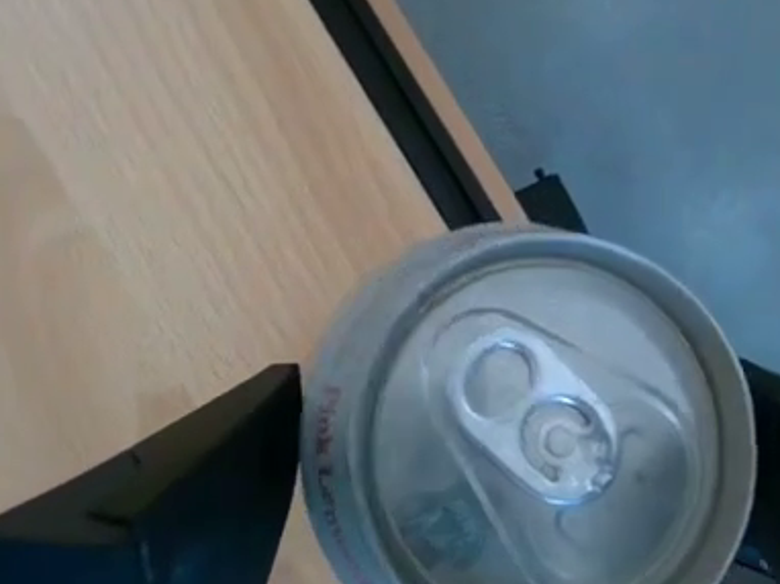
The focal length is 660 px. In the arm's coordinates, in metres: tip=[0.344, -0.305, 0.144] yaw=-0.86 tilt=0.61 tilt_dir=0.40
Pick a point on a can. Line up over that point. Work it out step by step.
Can: at (527, 452)
Spot straight below the gripper: (509, 399)
Offset right in the image ≈ -0.005 m, after correcting for the viewing angle (in raw pixels, the point is right of the landing spot)
Offset up in the image ≈ -0.007 m
Image right, in the arm's axes = (cos(yaw), sin(yaw)) = (cos(-0.86), sin(-0.86)) = (0.652, -0.758)
Image up, in the arm's axes = (-sin(yaw), cos(yaw)) = (0.758, 0.652)
Move = offset right × image right + offset up × image up = -0.005 × (0.652, -0.758) + (-0.007) × (0.758, 0.652) = (-0.009, -0.001) m
New position = tip + move = (0.344, -0.305) + (-0.009, -0.001) = (0.335, -0.306) m
Length of the move = √((-0.009)² + (-0.001)²) = 0.009 m
Lined up already (within 0.02 m)? 0.009 < 0.02, so yes
